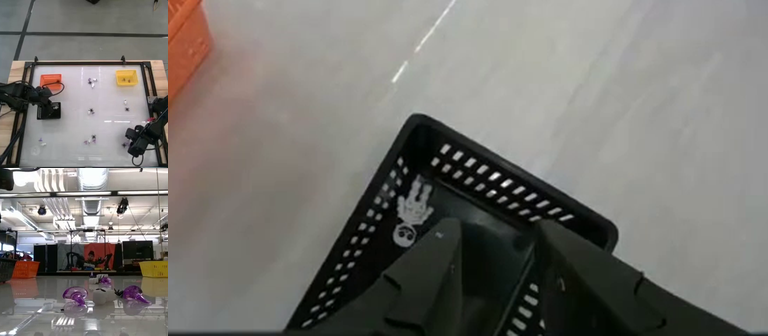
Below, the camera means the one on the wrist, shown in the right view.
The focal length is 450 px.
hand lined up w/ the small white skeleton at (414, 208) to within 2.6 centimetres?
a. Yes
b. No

b

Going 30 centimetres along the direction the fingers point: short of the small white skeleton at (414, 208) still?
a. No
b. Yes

a

